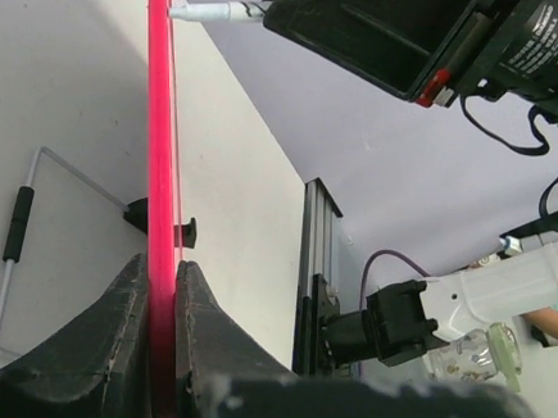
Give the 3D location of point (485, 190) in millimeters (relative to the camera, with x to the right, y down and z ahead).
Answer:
(331, -31, 971)

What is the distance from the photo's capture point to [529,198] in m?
0.979

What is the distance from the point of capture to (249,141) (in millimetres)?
753

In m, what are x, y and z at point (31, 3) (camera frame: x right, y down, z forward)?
(-0.201, -0.168, 0.424)

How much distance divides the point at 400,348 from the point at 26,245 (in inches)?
18.19

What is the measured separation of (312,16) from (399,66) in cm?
5.0

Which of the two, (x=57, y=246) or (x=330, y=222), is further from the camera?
(x=330, y=222)

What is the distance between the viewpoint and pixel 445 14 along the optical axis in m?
0.268

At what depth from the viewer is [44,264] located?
349mm

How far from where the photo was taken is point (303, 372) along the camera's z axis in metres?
0.658

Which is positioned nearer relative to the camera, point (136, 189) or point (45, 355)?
point (45, 355)

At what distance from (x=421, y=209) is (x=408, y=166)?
0.324ft

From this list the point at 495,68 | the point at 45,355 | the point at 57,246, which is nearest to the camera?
the point at 45,355

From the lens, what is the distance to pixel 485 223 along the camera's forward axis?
1.020m

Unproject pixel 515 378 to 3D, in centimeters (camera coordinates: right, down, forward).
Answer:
(44.4, 32.5, 114.5)

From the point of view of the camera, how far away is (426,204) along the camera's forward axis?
0.995m

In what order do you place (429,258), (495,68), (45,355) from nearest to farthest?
1. (45,355)
2. (495,68)
3. (429,258)

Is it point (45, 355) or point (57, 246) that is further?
point (57, 246)

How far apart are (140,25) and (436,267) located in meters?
0.739

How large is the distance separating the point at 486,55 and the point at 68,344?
24.6cm

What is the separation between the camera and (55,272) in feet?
1.171

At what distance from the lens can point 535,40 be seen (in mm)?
281

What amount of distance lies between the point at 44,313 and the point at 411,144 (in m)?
0.699
